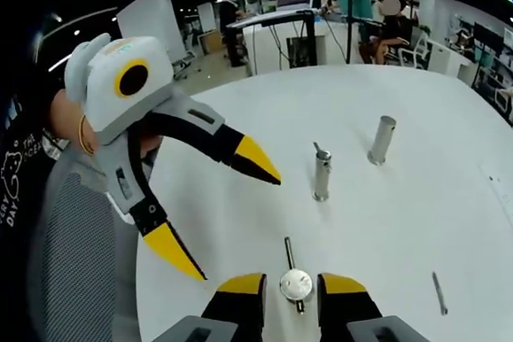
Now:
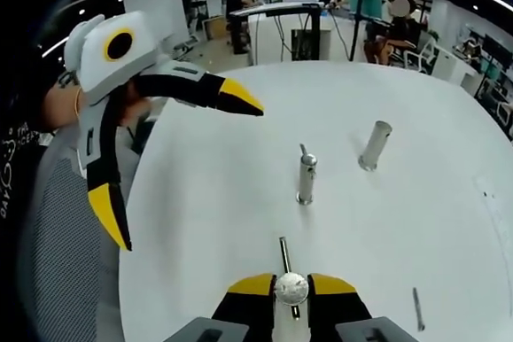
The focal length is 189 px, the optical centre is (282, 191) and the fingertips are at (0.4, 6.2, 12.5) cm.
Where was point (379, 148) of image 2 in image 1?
[386, 142]
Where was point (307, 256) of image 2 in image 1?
[326, 249]
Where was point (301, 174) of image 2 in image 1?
[317, 170]
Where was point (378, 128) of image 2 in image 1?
[383, 122]
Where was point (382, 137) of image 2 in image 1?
[388, 131]
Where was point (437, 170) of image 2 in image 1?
[442, 159]
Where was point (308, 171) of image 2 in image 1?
[324, 165]
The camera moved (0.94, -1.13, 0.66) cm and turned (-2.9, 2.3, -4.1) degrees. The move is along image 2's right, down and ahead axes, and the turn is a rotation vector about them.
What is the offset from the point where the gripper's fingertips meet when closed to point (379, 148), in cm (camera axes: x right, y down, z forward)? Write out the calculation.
In image 1: (386, 142)
Lens distortion: too large to triangulate
Depth ≈ 18.6 cm
Right of the camera ≈ 10.8 cm
Down from the camera ≈ -4.8 cm
From the fingertips = (right, down, depth) − fingertips = (10.8, -4.8, 18.6) − (0.4, 6.2, 12.5) = (10.4, -11.0, 6.1) cm
Would closing now pinch that exact spot? no
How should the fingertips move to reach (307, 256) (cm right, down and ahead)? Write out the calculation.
In image 1: (326, 249)
Lens distortion: small
Corrected for the turn = (326, 249) rotated by (2.9, -2.3, 4.1) degrees = (314, 241)
Parallax in y = 241 − 256 = -15 px
Pixels from centre = 241 − 191 = 50 px
Depth = (focal length × move down − pixels from centre × move ahead) / parallax = (189 × (-1.13) − 50 × 0.66) / (-15) = (-213.57 − 33) / (-15) = -246.57 / (-15) = 16.4 cm
Right of the camera ≈ 2.4 cm
Down from the camera ≈ 6.0 cm
From the fingertips = (right, down, depth) − fingertips = (2.4, 6.0, 16.4) − (0.4, 6.2, 12.5) = (2.0, -0.2, 3.9) cm
Would closing now pinch that exact spot? no
